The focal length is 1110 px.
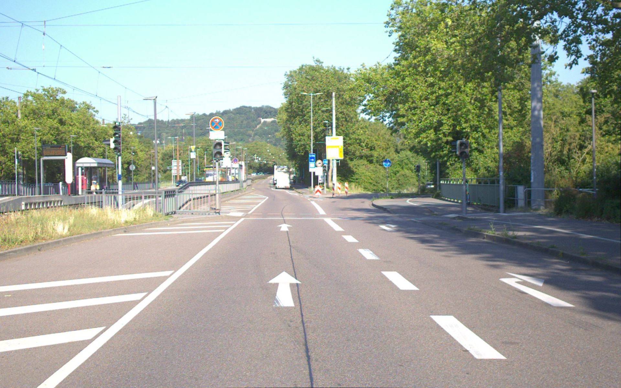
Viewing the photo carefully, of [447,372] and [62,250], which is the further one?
[62,250]

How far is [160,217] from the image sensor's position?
34.5m

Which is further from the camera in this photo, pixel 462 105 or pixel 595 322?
pixel 462 105

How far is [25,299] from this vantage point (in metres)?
13.6

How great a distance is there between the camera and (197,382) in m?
8.31

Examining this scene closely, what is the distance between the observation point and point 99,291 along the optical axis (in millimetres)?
14462

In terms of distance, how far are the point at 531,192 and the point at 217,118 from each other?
521 inches

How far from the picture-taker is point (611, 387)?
320 inches

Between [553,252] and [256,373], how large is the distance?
49.2 ft

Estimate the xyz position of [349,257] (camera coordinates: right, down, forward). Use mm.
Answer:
(777, 1265, 20915)

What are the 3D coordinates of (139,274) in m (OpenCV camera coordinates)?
(-2.58, 1.29, 16.88)

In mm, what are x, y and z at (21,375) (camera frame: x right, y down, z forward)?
(-2166, 1395, 8372)

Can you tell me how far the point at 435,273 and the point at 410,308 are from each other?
467cm

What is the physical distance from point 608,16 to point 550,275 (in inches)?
590

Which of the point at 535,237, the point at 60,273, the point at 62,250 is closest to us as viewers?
the point at 60,273

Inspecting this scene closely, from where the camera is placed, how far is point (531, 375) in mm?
8604

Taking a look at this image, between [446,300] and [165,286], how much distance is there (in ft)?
12.8

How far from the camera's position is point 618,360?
9.24 metres

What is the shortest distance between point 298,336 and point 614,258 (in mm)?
10241

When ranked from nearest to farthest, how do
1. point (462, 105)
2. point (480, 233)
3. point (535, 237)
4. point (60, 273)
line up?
point (60, 273), point (535, 237), point (480, 233), point (462, 105)

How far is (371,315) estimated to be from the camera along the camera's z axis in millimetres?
12394

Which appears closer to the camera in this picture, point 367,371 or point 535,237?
point 367,371

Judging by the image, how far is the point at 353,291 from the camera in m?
14.9
